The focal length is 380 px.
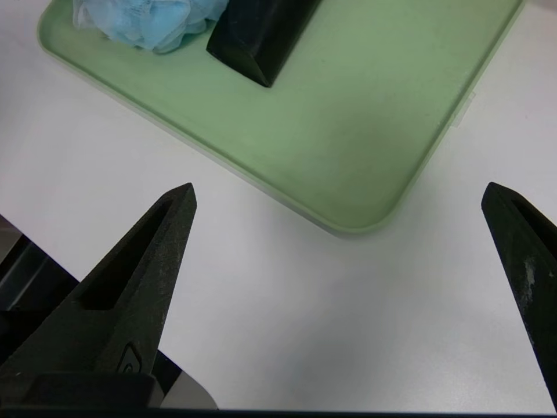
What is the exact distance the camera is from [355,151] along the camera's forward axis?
27.7cm

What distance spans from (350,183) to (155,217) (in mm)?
194

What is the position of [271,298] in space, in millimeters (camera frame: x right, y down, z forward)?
(-5, 64, 269)

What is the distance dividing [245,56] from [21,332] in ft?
0.989

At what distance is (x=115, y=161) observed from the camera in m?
0.330

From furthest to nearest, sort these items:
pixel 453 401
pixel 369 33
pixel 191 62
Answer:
pixel 191 62 > pixel 369 33 > pixel 453 401

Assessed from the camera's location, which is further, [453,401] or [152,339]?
[453,401]

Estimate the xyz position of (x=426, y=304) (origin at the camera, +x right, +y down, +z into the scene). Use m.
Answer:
(0.098, 0.063, 0.242)

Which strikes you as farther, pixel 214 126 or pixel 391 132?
pixel 214 126

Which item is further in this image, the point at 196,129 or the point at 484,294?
the point at 196,129

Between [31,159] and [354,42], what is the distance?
30.2 centimetres

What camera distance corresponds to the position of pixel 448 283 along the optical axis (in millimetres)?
241

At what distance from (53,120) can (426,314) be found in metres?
0.358

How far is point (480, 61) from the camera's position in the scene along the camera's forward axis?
269 mm

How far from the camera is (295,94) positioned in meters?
0.301

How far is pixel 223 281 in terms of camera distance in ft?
0.923

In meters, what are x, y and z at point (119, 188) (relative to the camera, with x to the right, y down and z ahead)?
(-0.132, -0.017, 0.323)

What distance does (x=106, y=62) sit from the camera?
35.7cm

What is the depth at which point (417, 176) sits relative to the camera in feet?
0.852

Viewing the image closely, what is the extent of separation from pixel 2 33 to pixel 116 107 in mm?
173

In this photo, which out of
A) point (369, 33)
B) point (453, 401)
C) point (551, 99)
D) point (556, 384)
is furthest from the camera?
point (369, 33)

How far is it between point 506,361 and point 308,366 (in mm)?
125

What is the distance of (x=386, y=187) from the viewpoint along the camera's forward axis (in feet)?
0.872
